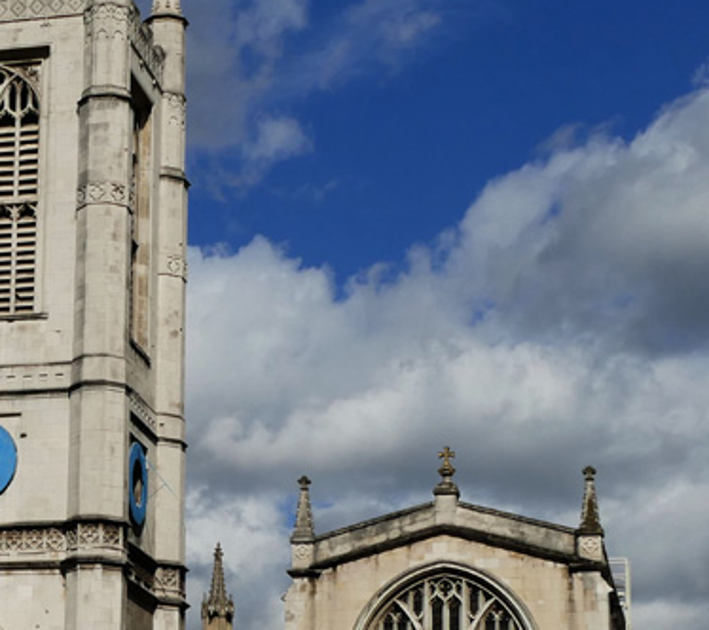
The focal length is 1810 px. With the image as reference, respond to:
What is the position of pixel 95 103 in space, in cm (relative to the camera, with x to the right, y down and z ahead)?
(-680, -555, 4755)

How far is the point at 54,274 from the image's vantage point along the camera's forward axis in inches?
1852

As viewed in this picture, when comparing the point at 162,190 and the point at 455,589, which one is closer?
the point at 455,589

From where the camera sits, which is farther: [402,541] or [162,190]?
[162,190]

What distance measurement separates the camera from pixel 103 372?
149ft

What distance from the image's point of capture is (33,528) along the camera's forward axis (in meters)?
44.8

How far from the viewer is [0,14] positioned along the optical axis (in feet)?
162

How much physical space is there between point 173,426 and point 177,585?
180 inches

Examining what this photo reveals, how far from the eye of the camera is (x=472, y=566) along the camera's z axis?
42715mm

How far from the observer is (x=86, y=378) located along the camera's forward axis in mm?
45246

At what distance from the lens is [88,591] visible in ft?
143

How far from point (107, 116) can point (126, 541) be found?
1119 centimetres

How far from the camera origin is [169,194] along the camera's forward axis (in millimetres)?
52714

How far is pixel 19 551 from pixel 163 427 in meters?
7.10

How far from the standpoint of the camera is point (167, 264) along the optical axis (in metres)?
51.9

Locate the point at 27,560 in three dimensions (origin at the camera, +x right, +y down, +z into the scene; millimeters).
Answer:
(-8201, 6150, 44641)

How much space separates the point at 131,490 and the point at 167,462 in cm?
328

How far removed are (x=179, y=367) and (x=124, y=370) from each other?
583 centimetres

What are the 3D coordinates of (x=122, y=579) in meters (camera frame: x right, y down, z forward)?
(-5.74, 6.54, 44.20)

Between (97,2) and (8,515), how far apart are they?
45.7 feet
